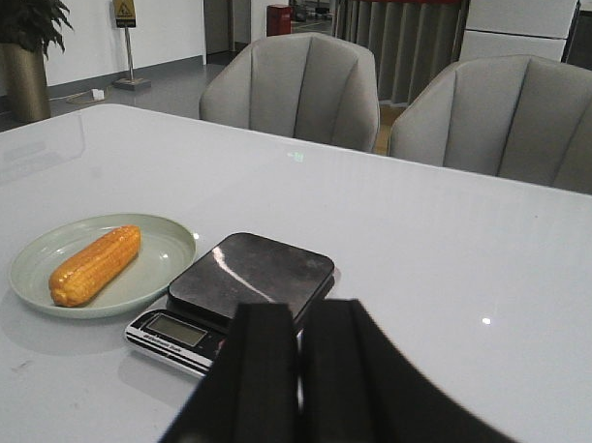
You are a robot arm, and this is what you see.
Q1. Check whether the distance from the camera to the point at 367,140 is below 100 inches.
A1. Yes

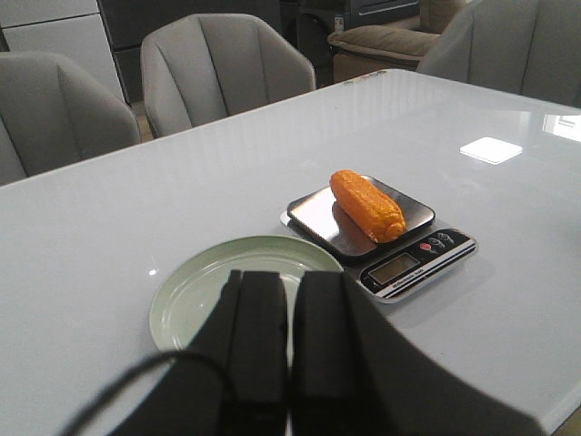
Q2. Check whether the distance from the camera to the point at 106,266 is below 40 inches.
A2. Yes

